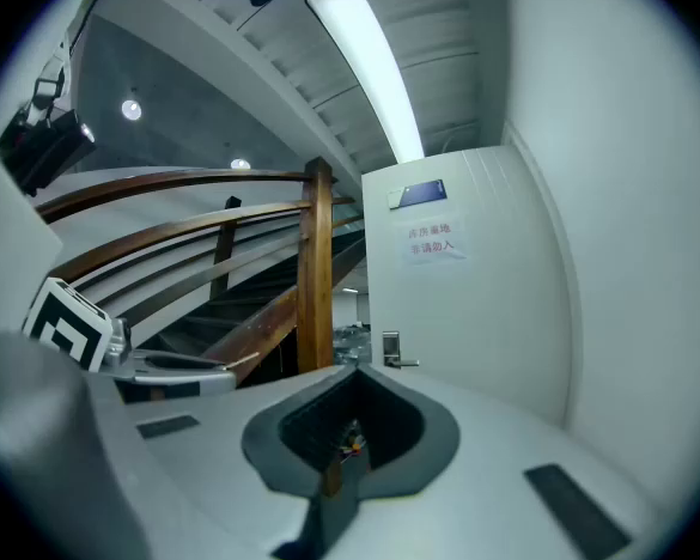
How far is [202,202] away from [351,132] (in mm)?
1683

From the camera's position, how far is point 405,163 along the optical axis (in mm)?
829

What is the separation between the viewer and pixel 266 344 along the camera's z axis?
0.797m

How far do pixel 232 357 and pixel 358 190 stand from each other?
1.540 metres

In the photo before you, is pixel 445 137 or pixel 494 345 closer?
pixel 494 345

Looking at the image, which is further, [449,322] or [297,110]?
[297,110]

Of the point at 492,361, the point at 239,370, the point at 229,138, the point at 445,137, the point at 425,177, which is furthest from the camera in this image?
the point at 229,138

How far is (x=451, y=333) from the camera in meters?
0.642

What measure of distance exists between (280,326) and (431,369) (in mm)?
732

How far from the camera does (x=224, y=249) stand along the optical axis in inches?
68.86

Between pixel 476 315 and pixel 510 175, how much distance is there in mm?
669

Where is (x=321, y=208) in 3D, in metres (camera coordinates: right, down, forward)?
(-0.181, -0.441, 1.070)

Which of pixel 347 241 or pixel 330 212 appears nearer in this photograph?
pixel 330 212

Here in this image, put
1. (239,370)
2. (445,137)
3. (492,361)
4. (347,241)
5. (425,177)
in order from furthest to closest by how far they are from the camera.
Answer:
(347,241), (445,137), (425,177), (239,370), (492,361)

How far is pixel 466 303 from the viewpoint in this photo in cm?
63.3

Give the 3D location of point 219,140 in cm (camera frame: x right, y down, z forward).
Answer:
(-130.3, -135.0, 128.3)

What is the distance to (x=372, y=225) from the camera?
0.863 meters

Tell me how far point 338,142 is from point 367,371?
1567 millimetres

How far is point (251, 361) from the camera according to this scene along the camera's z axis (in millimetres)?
724

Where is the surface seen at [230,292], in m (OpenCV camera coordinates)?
(-1.206, 0.134, 1.649)

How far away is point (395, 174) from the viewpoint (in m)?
0.845

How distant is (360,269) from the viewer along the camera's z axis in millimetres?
3911

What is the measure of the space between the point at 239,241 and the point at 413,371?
2160 mm
